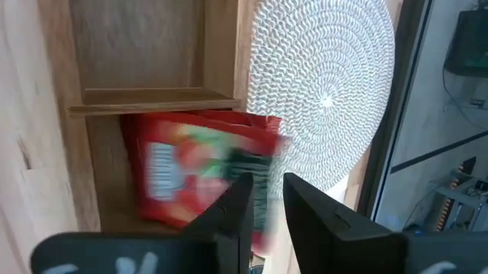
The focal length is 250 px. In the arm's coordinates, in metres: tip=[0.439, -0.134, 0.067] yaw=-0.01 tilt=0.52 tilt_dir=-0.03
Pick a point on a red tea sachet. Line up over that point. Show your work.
Red tea sachet: at (194, 171)
Where the gripper would land: (268, 180)
Gap right in the picture ~ -0.025 m
Gap up in the picture ~ 0.000 m
Picture right, in the arm's axes = (cos(yaw), sin(yaw)) = (cos(-0.01), sin(-0.01)) = (1.000, -0.010)
Picture up, in the arm's axes = (-sin(yaw), cos(yaw)) = (0.010, 1.000)
Move = gap right * picture right + gap up * picture up = -0.025 * (1.000, -0.010) + 0.000 * (0.010, 1.000) = (-0.025, 0.000) m
Target = tip + move = (0.439, -0.134) + (-0.025, 0.000) = (0.414, -0.134) m
Length of the move = sqrt((-0.025)**2 + 0.000**2) = 0.025 m
Lined up to begin with (within 0.02 m)? 0.025 >= 0.02, so no
